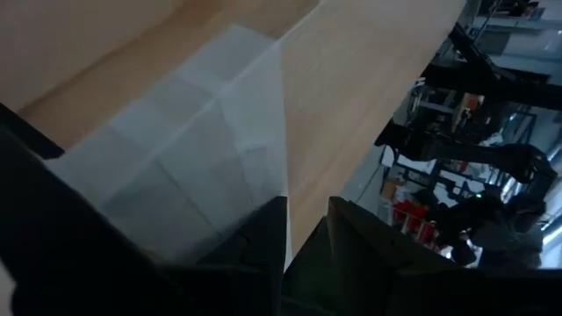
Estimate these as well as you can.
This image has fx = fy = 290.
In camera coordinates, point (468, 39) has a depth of fifty-four centimetres.
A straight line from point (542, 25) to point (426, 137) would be four hundred forty-two centimetres long.
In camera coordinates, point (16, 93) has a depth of seventeen centimetres.
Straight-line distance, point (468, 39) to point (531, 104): seventeen centimetres.
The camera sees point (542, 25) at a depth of three hundred sixty-two centimetres.
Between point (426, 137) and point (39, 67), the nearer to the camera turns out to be point (39, 67).
